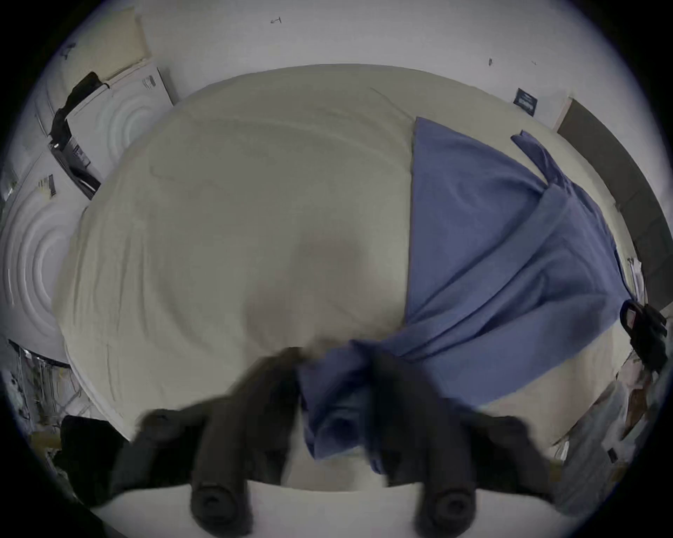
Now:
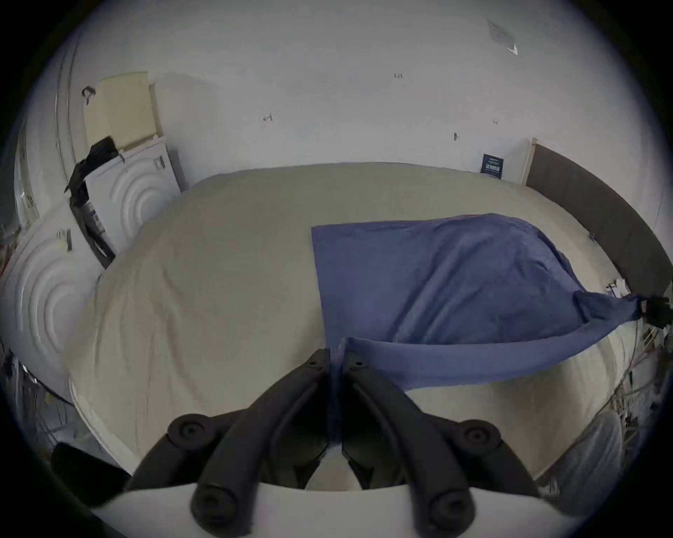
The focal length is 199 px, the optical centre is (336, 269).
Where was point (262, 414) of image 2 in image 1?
on the gripper
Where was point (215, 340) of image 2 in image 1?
[205, 219]
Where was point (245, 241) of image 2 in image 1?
[252, 115]
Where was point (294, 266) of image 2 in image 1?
[322, 128]
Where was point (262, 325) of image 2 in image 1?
[279, 189]
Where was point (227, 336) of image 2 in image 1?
[224, 210]
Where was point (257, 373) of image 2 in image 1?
[271, 256]
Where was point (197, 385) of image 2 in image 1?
[174, 291]
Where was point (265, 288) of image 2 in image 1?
[282, 149]
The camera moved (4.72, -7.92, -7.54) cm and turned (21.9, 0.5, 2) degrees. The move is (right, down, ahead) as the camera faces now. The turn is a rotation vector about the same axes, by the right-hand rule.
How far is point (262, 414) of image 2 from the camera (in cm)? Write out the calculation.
In image 1: it moves with the camera, so can't triangulate
Estimated depth: about 5.4 cm
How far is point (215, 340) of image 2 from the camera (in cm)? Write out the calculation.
In image 1: (205, 219)
Lens distortion: too large to triangulate
Estimated depth: about 23.0 cm
